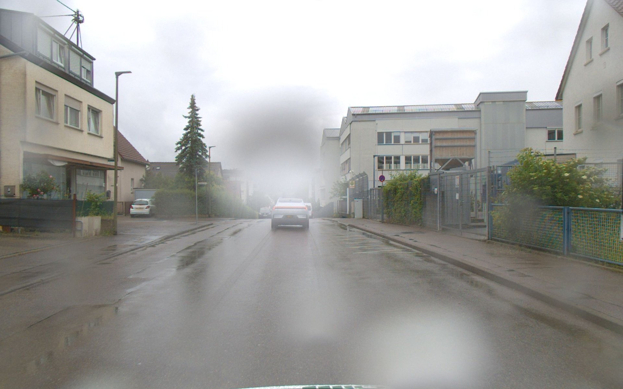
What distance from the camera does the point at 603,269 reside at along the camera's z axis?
9.98 metres

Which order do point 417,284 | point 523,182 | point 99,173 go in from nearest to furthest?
point 417,284 < point 523,182 < point 99,173

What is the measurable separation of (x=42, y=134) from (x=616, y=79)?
2518 cm

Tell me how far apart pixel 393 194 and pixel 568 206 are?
1791 centimetres

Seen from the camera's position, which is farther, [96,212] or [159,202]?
[159,202]

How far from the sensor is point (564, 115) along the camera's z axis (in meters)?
31.0

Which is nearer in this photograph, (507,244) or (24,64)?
(507,244)

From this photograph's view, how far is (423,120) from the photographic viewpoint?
71.9 metres

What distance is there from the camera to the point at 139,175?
5505 cm

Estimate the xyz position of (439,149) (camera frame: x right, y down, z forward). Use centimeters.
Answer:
(687, -221, 2920)

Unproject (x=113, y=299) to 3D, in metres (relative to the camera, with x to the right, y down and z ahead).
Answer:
(-3.17, 1.60, 8.17)

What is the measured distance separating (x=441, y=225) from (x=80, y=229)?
13703mm

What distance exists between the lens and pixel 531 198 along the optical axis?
42.9ft

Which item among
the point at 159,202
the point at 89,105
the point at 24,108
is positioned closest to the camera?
the point at 24,108

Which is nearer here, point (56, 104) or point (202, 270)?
point (202, 270)

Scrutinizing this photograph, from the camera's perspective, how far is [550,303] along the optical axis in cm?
763

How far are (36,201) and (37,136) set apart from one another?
4.00 meters

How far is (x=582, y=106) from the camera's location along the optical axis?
2828 cm

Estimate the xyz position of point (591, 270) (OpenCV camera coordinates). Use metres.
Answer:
(5.19, 1.42, 9.88)

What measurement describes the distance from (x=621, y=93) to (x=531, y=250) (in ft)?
47.7

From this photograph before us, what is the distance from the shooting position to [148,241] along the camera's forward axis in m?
18.6

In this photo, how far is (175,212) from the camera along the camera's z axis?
4527 cm

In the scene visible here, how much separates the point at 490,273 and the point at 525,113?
65.2 metres
